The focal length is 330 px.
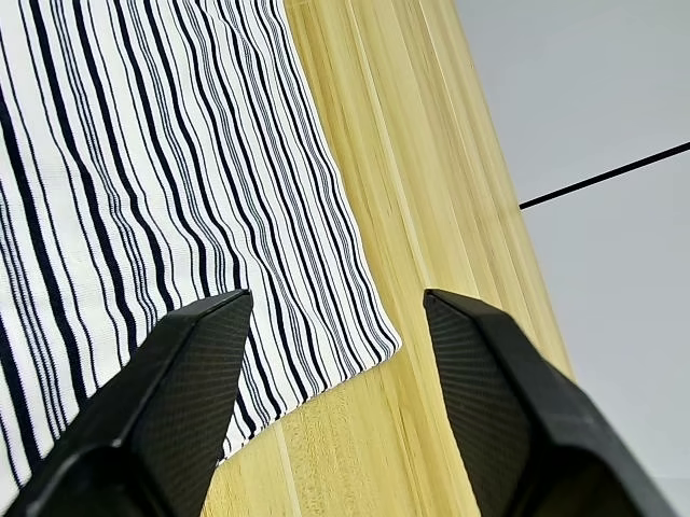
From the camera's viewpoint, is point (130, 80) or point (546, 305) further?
point (546, 305)

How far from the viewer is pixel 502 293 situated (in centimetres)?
48.3

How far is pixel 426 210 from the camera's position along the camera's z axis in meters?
0.368

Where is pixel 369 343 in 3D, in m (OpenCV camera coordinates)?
(0.019, 0.047, 0.236)

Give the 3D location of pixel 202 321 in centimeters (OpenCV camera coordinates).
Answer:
(-3.1, 1.0, 7.2)

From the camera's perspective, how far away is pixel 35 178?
12.1 cm

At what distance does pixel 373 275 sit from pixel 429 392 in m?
0.110

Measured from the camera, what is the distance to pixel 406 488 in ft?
0.733

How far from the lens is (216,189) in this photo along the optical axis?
181 mm

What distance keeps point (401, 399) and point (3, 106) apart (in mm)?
264

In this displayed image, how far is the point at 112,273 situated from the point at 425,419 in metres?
0.233

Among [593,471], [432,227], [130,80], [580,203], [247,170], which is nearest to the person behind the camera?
[593,471]

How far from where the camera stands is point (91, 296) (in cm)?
12.3

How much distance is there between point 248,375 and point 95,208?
0.098 meters

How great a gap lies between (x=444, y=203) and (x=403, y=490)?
0.316 m

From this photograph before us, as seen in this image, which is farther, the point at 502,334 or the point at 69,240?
the point at 69,240

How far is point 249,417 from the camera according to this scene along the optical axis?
6.13 inches

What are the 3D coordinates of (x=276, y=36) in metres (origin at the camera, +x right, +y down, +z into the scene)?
(-0.052, -0.193, 0.261)

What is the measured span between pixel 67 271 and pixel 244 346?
7.8 centimetres

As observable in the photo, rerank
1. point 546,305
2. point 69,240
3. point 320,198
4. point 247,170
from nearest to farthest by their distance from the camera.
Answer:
point 69,240 < point 247,170 < point 320,198 < point 546,305

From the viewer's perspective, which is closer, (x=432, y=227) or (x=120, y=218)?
(x=120, y=218)

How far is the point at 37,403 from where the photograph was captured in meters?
0.103

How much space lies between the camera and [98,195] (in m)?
0.136
